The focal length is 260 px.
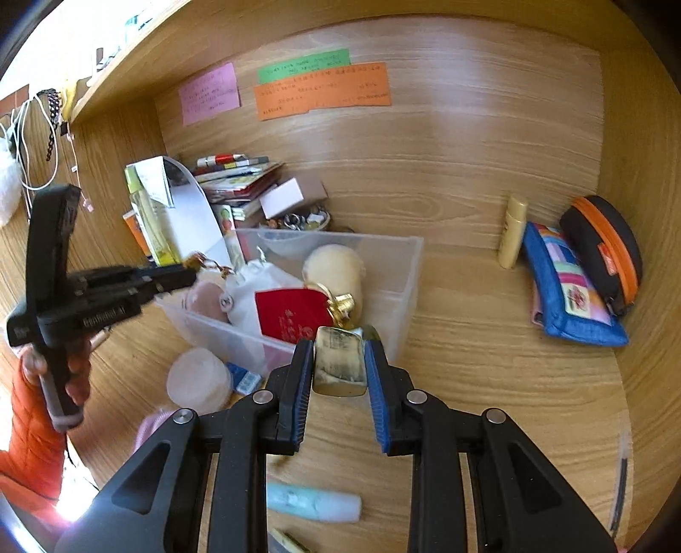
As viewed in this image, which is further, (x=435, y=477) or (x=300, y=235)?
(x=300, y=235)

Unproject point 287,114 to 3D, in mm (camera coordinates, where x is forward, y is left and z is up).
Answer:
(333, 73, 254)

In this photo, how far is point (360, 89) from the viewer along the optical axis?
0.28 m

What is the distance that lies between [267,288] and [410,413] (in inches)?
9.12

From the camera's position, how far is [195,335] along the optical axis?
25.0 centimetres

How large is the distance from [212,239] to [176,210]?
0.289ft

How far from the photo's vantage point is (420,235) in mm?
388

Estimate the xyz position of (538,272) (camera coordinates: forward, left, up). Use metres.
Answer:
(0.230, -0.225, 0.011)

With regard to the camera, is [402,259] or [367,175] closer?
[402,259]

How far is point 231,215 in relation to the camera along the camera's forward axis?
0.35 metres

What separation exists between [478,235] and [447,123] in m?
0.17

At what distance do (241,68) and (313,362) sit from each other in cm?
43.9

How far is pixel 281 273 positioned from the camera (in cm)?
29.8

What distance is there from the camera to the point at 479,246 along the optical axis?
14.24 inches

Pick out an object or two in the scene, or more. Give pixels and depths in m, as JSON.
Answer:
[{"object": "stone seal", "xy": [339, 360], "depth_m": 0.117}]

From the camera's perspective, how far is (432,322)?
26.8 cm

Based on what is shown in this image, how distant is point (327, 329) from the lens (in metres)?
0.13

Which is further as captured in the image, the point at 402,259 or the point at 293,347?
the point at 402,259
